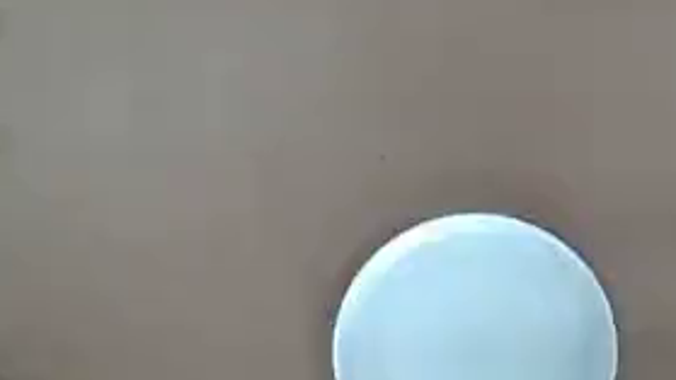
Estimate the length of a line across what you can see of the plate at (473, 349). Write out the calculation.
Physical span ≈ 18.5 cm
Edge pixels: (333, 352), (616, 352)
Span in pixels = 616 - 333 = 283 px
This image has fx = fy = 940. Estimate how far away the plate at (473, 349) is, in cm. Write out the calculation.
Distance = focal length * physical span / span in pixels = 940 * 18.5 / 283 = 61.4 cm
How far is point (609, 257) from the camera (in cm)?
62.0
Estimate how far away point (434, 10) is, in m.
0.600
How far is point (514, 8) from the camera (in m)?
0.599
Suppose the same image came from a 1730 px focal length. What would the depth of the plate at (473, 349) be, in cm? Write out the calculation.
Distance = focal length * physical span / span in pixels = 1730 * 18.5 / 283 = 113.1 cm
